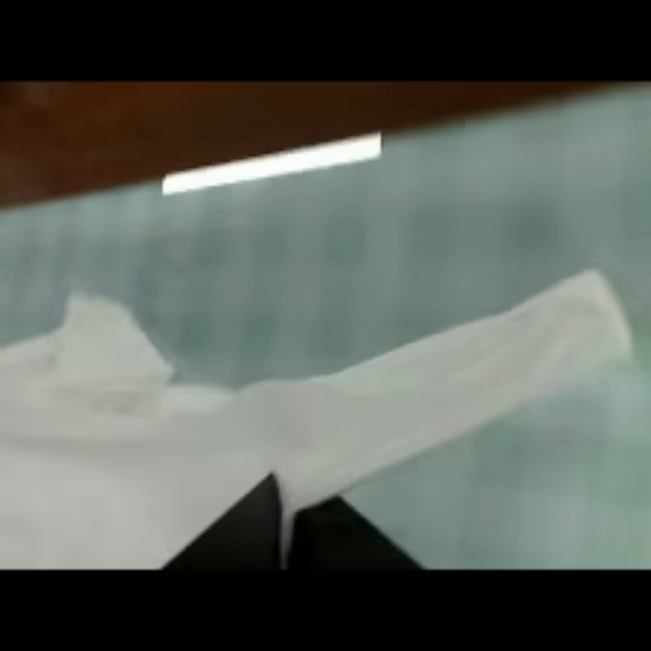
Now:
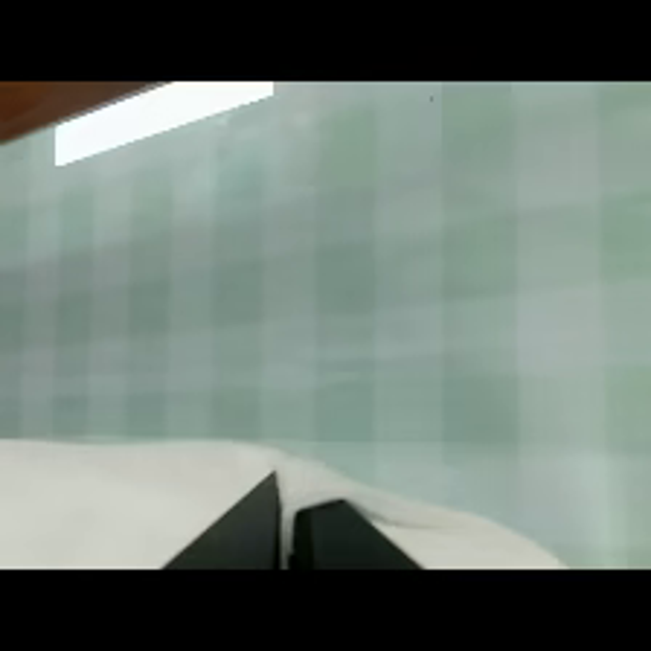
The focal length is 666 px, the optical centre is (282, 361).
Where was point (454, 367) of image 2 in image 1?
[604, 414]
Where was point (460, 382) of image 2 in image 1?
[607, 427]
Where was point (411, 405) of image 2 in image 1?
[559, 440]
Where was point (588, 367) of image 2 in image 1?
out of view
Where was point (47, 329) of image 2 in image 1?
[225, 329]
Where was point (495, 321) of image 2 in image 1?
[646, 382]
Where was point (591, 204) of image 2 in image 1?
out of view
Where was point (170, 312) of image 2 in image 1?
[343, 331]
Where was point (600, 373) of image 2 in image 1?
out of view
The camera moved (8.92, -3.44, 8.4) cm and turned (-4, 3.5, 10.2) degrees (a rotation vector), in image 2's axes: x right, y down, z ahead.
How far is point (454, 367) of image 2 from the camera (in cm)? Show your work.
In image 1: (604, 414)
Lens distortion: small
Without the rotation = (604, 414) rotated by (4, -3.5, -10.2) degrees = (555, 314)
Parallax in x = 555 - 454 = 101 px
Pixels from centre = 555 - 282 = 273 px
Depth = (focal length * move right - pixels from centre * move ahead) / parallax = (666 * 8.92 - 273 * 8.4) / 101 = (5940.72 - 2293.2) / 101 = 3647.52 / 101 = 36.1 cm
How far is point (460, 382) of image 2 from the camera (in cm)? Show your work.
In image 1: (607, 427)
Lens distortion: small
Without the rotation = (607, 427) rotated by (4, -3.5, -10.2) degrees = (560, 326)
Parallax in x = 560 - 460 = 100 px
Pixels from centre = 560 - 282 = 278 px
Depth = (focal length * move right - pixels from centre * move ahead) / parallax = (666 * 8.92 - 278 * 8.4) / 100 = (5940.72 - 2335.2) / 100 = 3605.52 / 100 = 36.1 cm
